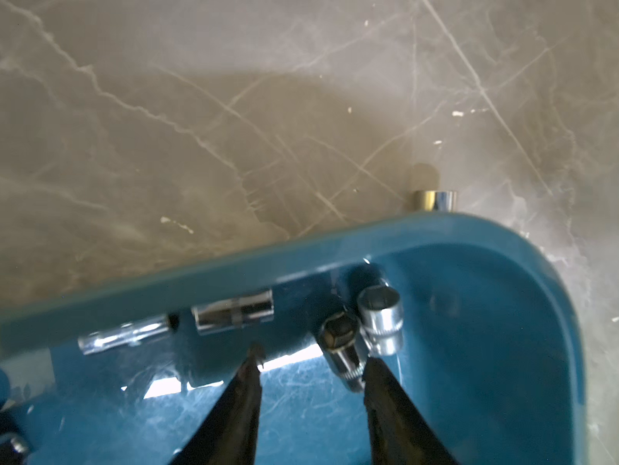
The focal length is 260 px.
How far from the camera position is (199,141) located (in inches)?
3.72

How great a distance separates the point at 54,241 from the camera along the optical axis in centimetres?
8.7

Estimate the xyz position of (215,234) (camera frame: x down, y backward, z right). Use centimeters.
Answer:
(0.1, -10.0, -3.6)

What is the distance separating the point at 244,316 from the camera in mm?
96

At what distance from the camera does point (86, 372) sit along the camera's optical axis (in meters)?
0.09

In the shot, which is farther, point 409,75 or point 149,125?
point 409,75

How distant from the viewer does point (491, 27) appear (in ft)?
0.40

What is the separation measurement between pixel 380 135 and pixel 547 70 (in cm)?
10.4

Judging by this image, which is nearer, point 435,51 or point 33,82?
point 33,82

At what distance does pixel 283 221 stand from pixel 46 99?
0.09m

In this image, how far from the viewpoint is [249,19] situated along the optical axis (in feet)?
0.31

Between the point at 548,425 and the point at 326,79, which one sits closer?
the point at 548,425

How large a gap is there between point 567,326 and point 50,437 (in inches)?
6.37

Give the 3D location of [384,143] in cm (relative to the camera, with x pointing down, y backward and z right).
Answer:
(-3.7, -11.4, 3.3)

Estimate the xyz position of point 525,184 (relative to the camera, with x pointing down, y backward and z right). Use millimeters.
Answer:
(-24, -139, 116)

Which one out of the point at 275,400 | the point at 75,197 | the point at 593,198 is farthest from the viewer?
the point at 593,198

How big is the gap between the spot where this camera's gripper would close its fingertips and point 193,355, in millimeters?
45

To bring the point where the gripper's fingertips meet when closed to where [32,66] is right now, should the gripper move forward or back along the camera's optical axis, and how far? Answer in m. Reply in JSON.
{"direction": "back", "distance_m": 0.017}

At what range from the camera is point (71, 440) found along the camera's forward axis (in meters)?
0.09

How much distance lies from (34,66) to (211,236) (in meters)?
0.07

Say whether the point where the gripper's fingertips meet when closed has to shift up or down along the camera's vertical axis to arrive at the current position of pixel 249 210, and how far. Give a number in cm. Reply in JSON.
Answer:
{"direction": "up", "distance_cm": 5.6}

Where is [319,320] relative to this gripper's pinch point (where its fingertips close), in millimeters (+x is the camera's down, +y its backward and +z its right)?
(-12, -17, 5)

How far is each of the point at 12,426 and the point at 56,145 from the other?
0.289 ft

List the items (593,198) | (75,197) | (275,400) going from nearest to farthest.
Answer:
1. (75,197)
2. (275,400)
3. (593,198)

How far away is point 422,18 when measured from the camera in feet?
0.37

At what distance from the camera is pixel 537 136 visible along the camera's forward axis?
0.14 m
